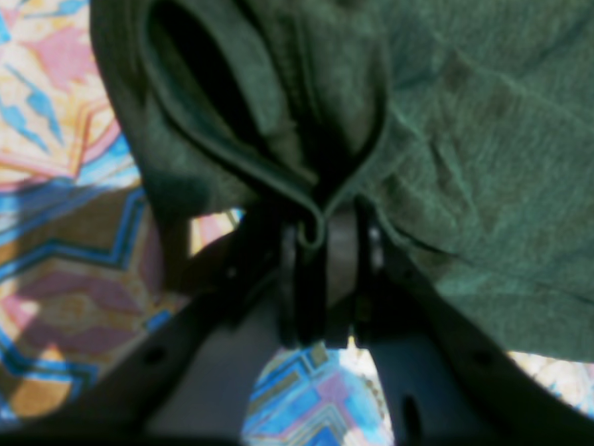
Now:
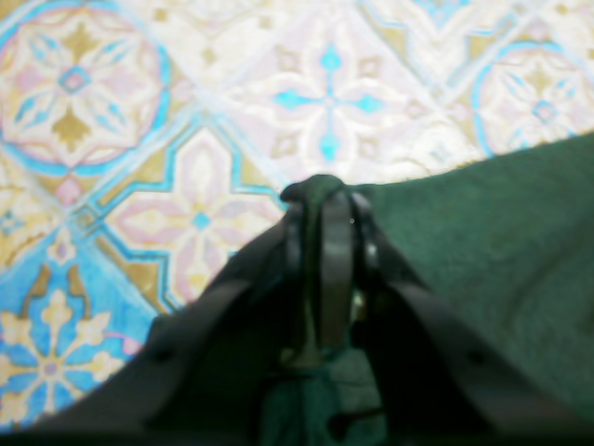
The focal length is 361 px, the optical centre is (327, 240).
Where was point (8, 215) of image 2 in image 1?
out of view
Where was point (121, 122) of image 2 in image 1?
[50, 128]
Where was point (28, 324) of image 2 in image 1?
out of view
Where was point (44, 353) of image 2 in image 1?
out of view
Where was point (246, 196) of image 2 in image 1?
hidden
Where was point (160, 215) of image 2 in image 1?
[93, 305]
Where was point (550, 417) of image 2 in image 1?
on the gripper
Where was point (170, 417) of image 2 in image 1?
on the gripper
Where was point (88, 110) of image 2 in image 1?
out of view
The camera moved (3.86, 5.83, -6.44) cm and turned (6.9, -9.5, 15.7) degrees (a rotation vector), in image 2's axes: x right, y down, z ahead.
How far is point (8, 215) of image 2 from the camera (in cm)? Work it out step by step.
Match in image 1: out of view, so can't triangulate
Depth ≈ 16.2 cm
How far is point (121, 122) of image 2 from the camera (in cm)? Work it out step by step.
Match in image 1: (50, 128)
Lens distortion: small
Corrected for the turn = (50, 128) rotated by (-6.9, 9.5, -15.7) degrees = (127, 244)
Shift in y = 244 - 122 = 122 px
Pixels from centre = 244 - 240 = 4 px
Depth = (focal length · move down - pixels from centre · move ahead) / shift = (361 · 5.83 - 4 · (-6.44)) / 122 = (2104.63 - (-25.76)) / 122 = 2130.39 / 122 = 17.5 cm
